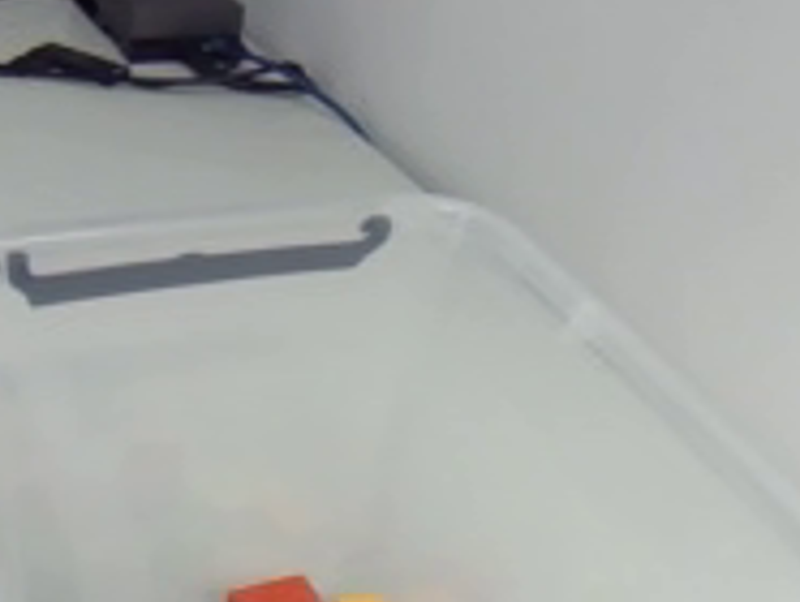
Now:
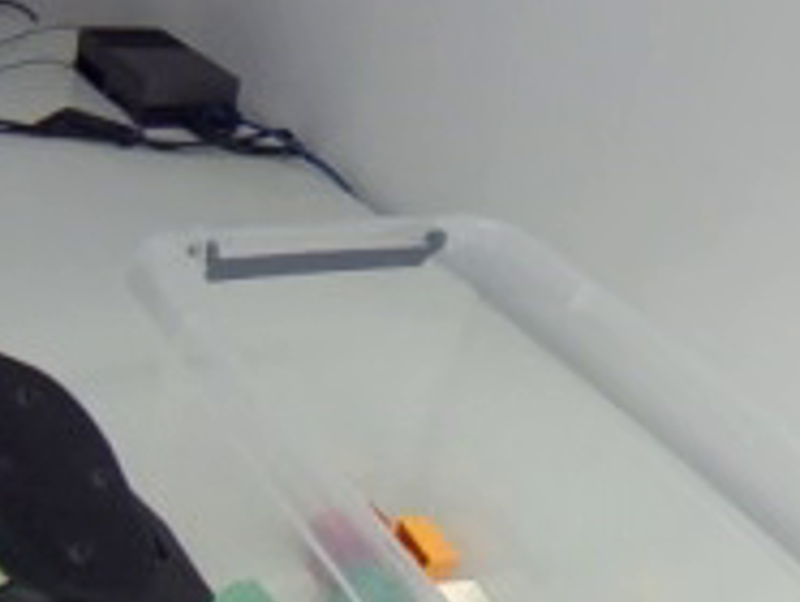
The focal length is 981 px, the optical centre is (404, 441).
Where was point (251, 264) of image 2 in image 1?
[83, 279]
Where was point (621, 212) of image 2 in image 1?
[672, 171]
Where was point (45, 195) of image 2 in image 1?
[0, 146]
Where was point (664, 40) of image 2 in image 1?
out of view
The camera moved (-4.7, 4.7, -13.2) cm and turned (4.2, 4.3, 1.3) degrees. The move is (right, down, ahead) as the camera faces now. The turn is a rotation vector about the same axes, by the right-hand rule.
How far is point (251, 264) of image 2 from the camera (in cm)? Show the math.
In image 1: (83, 279)
Lens distortion: too large to triangulate
Depth by eye ≈ 38.7 cm
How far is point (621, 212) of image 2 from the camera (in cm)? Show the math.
In image 1: (672, 171)
Lens distortion: too large to triangulate
Depth by eye ≈ 69.3 cm
